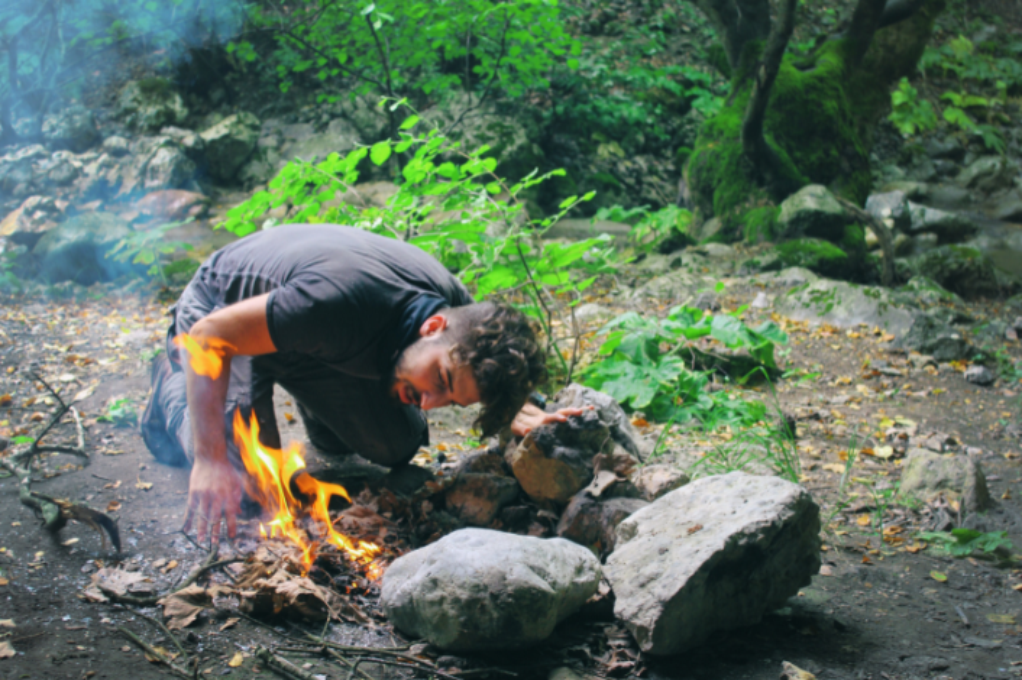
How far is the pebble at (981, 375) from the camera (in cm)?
403.5
